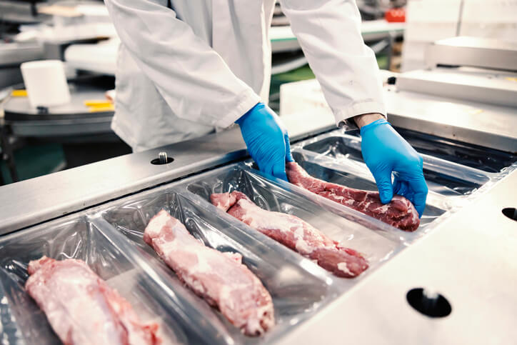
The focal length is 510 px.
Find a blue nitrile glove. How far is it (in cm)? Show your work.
Position in the image: (393, 160)
Edge pixels: (369, 123), (423, 212)
Span in the image = sqrt((423 - 369)**2 + (212 - 123)**2) = 104 px
Physical span ~ 18.2 cm
Distance = focal length * physical span / span in the image = 510 * 18.2 / 104 = 89.2 cm
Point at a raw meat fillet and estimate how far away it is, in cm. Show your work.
Position in the image: (293, 234)
Edge pixels: (213, 194), (363, 270)
Span in the image = sqrt((363 - 213)**2 + (270 - 194)**2) = 168 px
Physical span ~ 26.6 cm
Distance = focal length * physical span / span in the image = 510 * 26.6 / 168 = 80.8 cm
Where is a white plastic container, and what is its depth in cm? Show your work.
Position in the image: (46, 83)
Edge pixels: (29, 62), (62, 104)
Span in the image = sqrt((62 - 29)**2 + (104 - 62)**2) = 53 px
Physical span ~ 18.7 cm
Distance = focal length * physical span / span in the image = 510 * 18.7 / 53 = 179.9 cm
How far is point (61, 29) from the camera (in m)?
2.124
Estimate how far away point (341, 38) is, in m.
1.002
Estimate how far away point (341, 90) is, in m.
0.980
